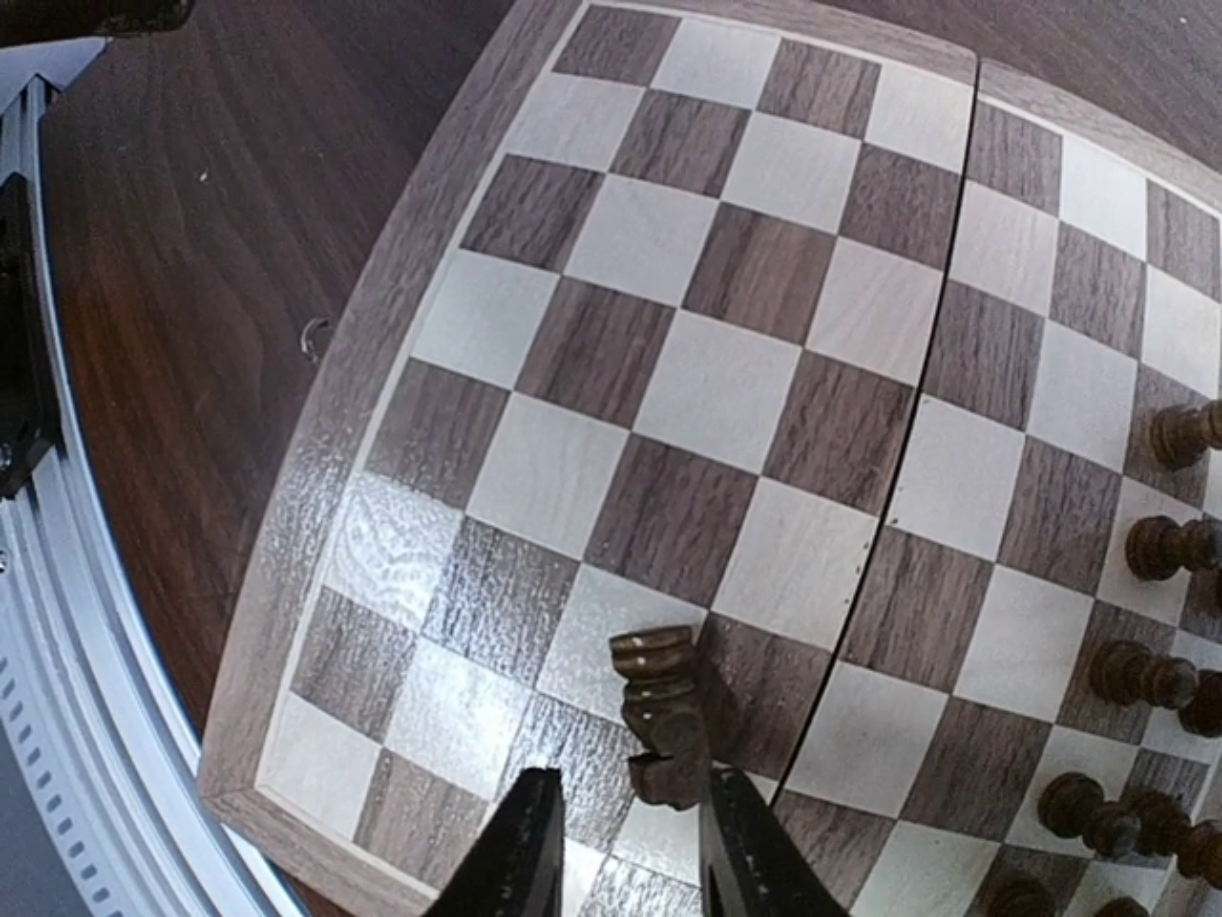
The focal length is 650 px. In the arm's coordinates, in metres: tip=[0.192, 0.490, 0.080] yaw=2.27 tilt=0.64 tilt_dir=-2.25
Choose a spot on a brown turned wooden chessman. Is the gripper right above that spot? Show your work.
Brown turned wooden chessman: pixel (663, 715)
Going straight down, the gripper lands at: (649, 761)
Error right in the picture: about 0.003 m
Error up in the picture: about 0.009 m
Picture right, in the arm's axes = (cos(yaw), sin(yaw)) = (cos(2.27), sin(2.27)) = (-0.644, 0.765)
Picture up, in the arm's axes = (-sin(yaw), cos(yaw)) = (-0.765, -0.644)
Move = error right * picture right + error up * picture up = 0.003 * (-0.644, 0.765) + 0.009 * (-0.765, -0.644) = (-0.009, -0.004) m
Goal = tip + move = (0.192, 0.490) + (-0.009, -0.004) = (0.183, 0.486) m
Length of the move = sqrt((-0.009)^2 + (-0.004)^2) = 0.010 m
Lined up (within 0.02 m)? 0.010 < 0.02, so yes
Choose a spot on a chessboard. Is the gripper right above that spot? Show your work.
Chessboard: pixel (791, 339)
Going straight down, the gripper lands at: (649, 761)
Error right in the picture: about 0.033 m
Error up in the picture: about 0.089 m
Picture right, in the arm's axes = (cos(yaw), sin(yaw)) = (cos(2.27), sin(2.27)) = (-0.644, 0.765)
Picture up, in the arm's axes = (-sin(yaw), cos(yaw)) = (-0.765, -0.644)
Move = error right * picture right + error up * picture up = 0.033 * (-0.644, 0.765) + 0.089 * (-0.765, -0.644) = (-0.089, -0.032) m
Goal = tip + move = (0.192, 0.490) + (-0.089, -0.032) = (0.103, 0.458) m
Length of the move = sqrt((-0.089)^2 + (-0.032)^2) = 0.095 m
Lined up (within 0.02 m)? 0.095 >= 0.02, so no
